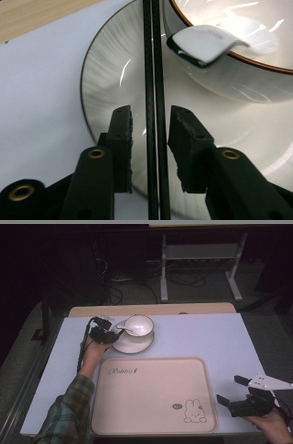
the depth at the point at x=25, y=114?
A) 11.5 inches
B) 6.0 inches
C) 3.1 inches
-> B
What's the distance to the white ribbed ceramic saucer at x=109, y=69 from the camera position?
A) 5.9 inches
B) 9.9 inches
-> A
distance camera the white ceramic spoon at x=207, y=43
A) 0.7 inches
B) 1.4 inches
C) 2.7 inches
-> C
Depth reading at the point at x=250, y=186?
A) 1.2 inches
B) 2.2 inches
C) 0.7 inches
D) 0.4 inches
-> B
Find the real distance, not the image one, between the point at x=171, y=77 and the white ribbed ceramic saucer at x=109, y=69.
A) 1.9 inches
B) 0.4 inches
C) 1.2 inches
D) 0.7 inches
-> A
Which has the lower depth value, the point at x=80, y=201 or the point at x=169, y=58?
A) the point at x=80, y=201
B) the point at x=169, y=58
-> A
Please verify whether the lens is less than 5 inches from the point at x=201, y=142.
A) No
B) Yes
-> B
